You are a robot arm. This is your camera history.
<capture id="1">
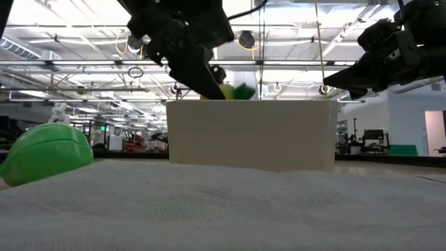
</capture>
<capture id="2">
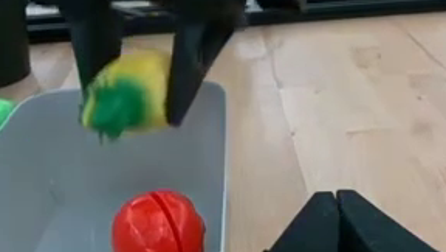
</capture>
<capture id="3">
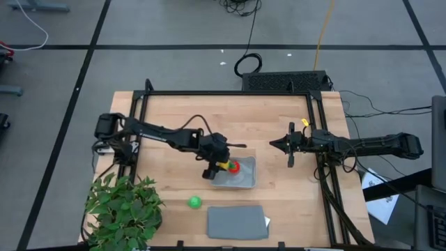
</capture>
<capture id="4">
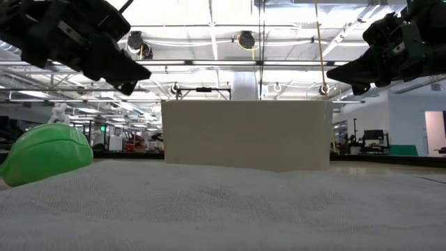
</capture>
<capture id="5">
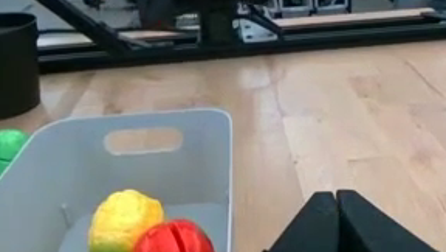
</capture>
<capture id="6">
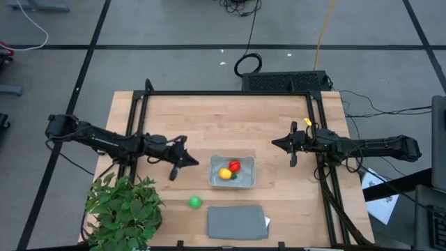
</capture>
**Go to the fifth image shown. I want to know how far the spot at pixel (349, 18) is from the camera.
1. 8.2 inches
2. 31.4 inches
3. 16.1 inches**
2. 31.4 inches

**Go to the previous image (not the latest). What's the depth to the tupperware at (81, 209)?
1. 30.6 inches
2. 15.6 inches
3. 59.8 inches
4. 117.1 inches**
2. 15.6 inches

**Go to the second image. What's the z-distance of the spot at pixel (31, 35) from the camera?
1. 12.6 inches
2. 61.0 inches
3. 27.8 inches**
3. 27.8 inches

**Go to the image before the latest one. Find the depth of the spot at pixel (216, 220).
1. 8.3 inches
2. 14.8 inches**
2. 14.8 inches

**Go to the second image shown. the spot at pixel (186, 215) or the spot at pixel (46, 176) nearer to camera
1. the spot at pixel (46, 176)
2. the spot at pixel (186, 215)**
2. the spot at pixel (186, 215)

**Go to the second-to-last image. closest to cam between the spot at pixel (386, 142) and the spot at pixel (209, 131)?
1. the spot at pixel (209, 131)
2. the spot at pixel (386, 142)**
1. the spot at pixel (209, 131)

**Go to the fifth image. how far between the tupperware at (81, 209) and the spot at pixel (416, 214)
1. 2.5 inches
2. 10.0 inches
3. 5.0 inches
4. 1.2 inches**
2. 10.0 inches

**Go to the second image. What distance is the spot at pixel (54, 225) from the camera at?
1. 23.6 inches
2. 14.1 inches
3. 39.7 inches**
2. 14.1 inches

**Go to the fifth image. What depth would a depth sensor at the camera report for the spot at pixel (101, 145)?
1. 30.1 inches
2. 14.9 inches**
2. 14.9 inches

